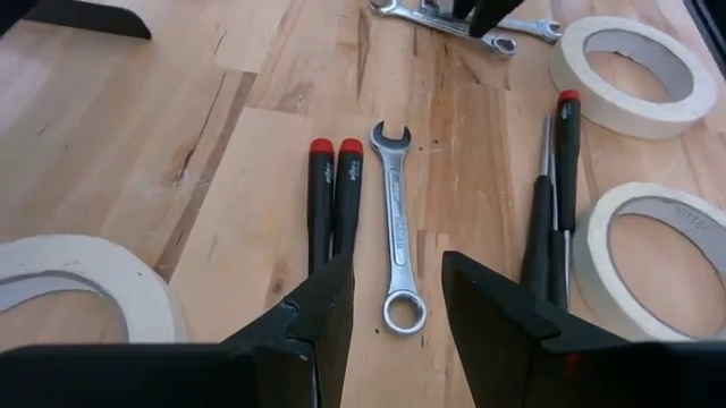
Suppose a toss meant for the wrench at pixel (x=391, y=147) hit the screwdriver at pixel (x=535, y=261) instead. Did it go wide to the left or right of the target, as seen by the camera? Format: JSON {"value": "right"}
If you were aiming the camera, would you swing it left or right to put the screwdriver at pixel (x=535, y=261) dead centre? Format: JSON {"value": "right"}
